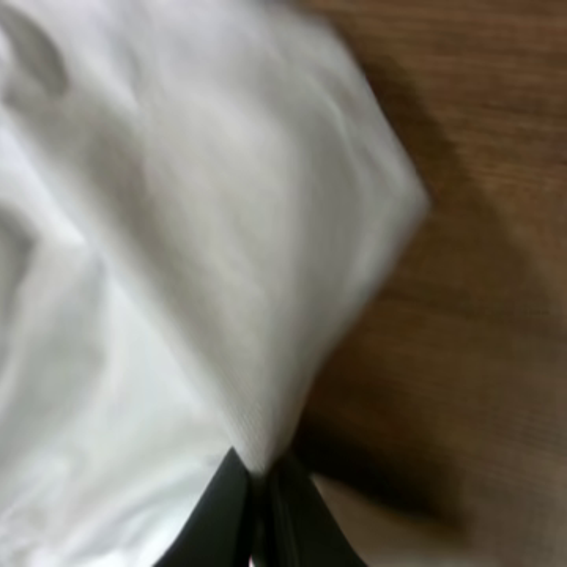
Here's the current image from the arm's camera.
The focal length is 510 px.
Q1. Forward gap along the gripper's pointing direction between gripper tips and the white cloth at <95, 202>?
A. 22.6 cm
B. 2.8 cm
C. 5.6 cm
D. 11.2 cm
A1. D

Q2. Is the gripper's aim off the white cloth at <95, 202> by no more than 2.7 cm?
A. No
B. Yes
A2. A

